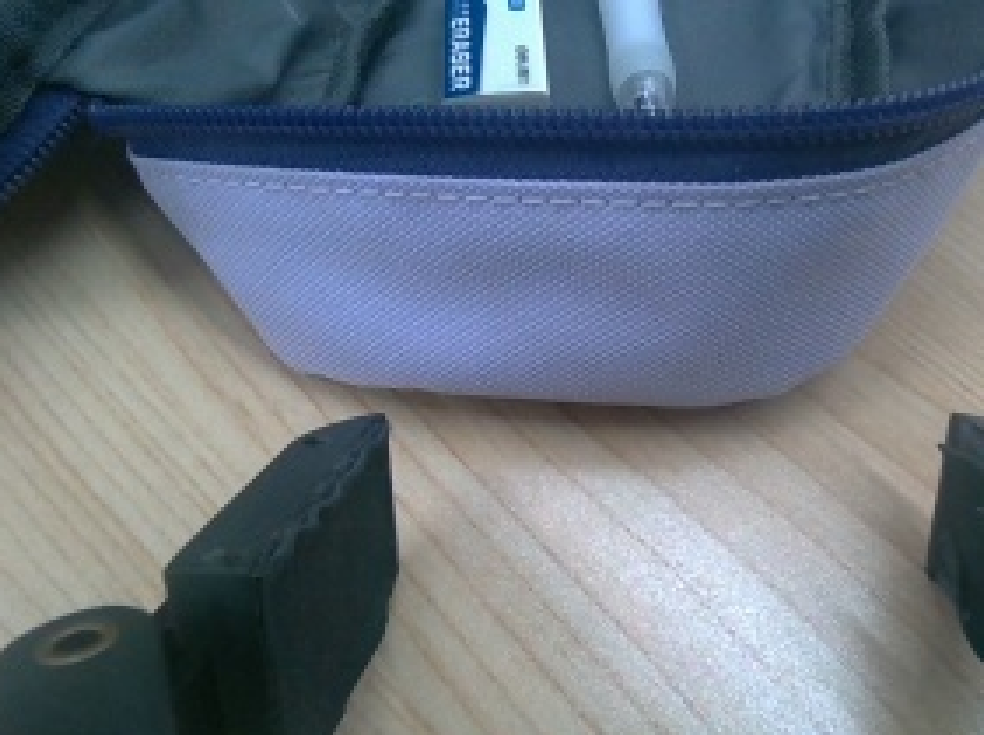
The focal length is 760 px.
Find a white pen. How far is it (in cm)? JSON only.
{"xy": [642, 68], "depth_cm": 13.0}
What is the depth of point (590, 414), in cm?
11.5
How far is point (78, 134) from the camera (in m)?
0.117
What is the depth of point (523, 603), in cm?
10.1
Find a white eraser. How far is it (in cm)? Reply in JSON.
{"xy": [509, 57], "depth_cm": 12.9}
